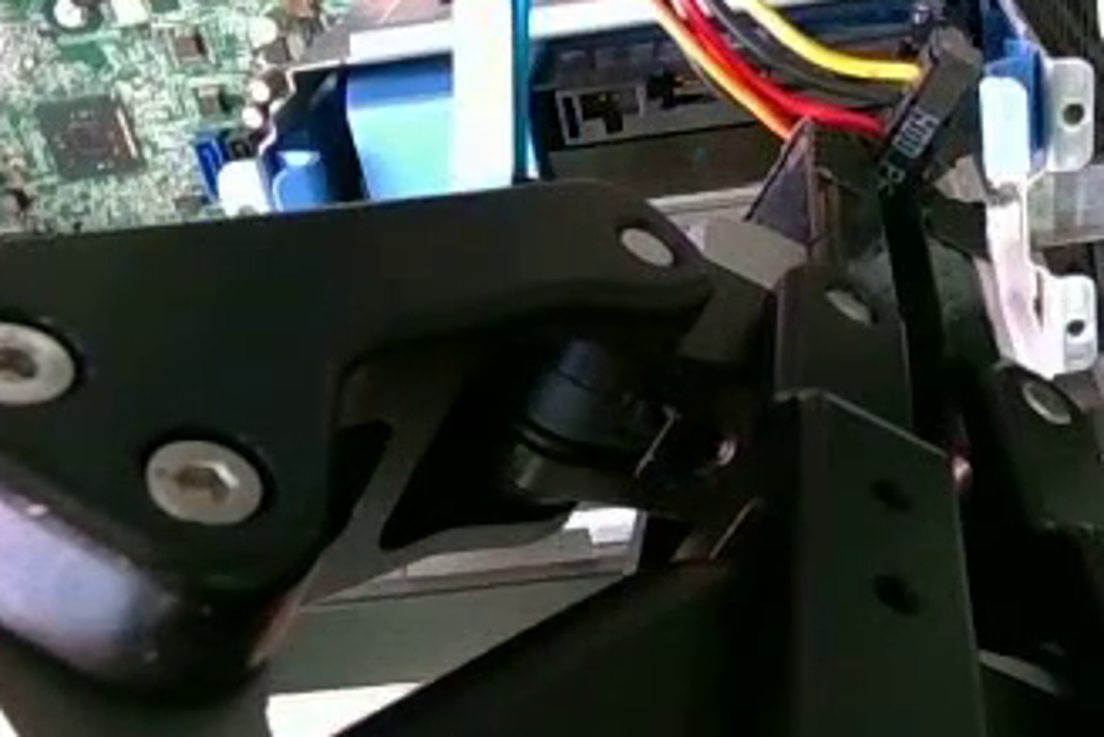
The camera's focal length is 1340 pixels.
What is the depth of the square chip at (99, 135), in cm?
36.5
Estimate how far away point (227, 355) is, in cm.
8.0
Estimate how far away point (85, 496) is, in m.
0.066
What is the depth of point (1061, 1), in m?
0.204
